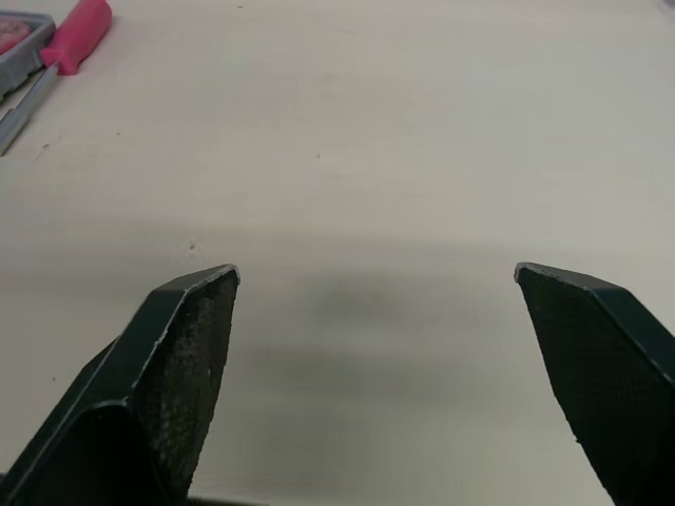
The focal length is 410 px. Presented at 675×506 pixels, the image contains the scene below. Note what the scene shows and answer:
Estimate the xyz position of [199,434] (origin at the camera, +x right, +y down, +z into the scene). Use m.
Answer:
(-0.025, 0.033, 0.073)

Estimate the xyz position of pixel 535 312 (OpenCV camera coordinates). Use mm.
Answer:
(44, 14, 93)

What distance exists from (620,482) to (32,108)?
0.31 m

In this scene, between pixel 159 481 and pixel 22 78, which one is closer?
pixel 159 481

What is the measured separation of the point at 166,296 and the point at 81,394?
19mm

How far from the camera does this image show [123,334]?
0.204 feet

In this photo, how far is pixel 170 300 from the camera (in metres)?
0.07

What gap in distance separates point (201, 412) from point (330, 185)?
0.16 m

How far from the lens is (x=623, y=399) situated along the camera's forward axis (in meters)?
0.06

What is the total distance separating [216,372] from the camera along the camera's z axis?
0.275 ft

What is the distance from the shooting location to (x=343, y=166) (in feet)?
0.75

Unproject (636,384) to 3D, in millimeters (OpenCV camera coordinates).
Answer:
(45, 20, 61)

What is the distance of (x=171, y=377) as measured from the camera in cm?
6.3

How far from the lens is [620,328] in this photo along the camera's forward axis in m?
0.07

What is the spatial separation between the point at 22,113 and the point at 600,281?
0.29 meters

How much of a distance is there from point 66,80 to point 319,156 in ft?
0.61

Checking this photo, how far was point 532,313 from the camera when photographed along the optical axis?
0.311 feet

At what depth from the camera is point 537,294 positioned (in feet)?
0.30

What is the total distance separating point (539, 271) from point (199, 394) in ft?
0.24

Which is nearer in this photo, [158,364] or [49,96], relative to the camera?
[158,364]

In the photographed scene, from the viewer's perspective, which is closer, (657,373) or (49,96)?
(657,373)
